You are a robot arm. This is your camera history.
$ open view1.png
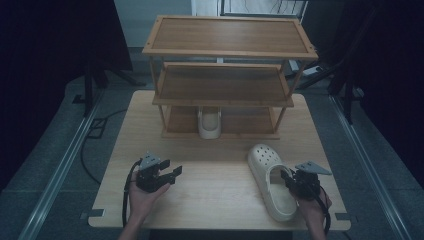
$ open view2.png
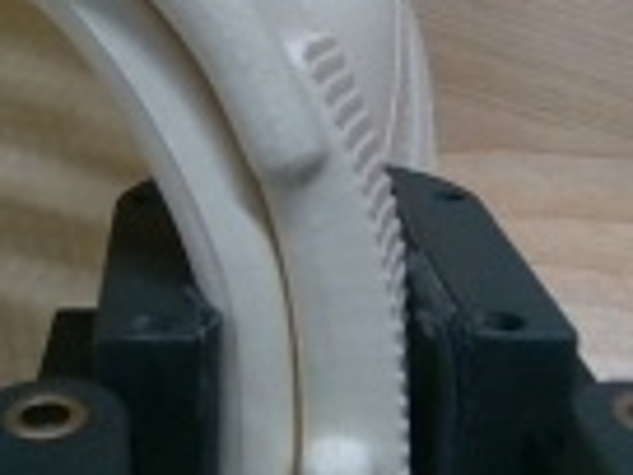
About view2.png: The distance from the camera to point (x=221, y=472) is 7.9 centimeters.
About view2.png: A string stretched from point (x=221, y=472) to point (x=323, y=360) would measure 1.2 centimeters.
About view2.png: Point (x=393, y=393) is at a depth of 8.0 centimeters.
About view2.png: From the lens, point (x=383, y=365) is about 8.0 centimeters away.
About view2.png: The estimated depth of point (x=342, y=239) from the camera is 7.9 centimeters.
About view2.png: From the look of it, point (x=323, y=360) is 7.9 centimeters from the camera.
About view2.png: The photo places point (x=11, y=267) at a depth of 16.3 centimeters.
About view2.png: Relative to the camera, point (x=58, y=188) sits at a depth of 17.0 centimeters.
